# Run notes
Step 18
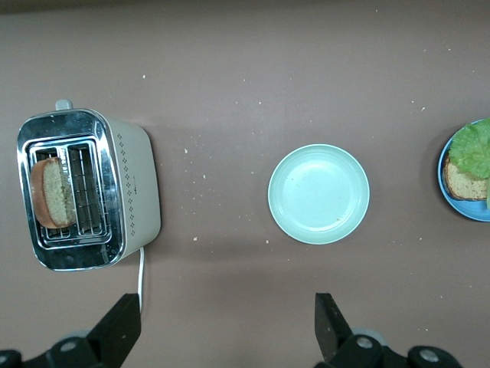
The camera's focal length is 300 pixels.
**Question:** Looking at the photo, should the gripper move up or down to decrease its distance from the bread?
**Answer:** Up.

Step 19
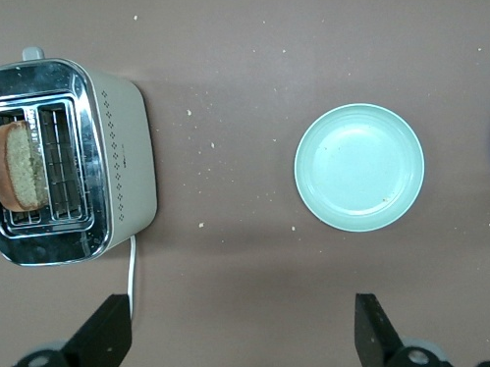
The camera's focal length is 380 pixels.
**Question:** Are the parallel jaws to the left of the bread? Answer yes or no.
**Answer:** No.

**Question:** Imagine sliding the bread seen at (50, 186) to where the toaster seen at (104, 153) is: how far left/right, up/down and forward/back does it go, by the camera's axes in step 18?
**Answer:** Right by 6.8cm; up by 4.8cm; forward by 2.2cm.

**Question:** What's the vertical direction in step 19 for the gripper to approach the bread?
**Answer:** Up.

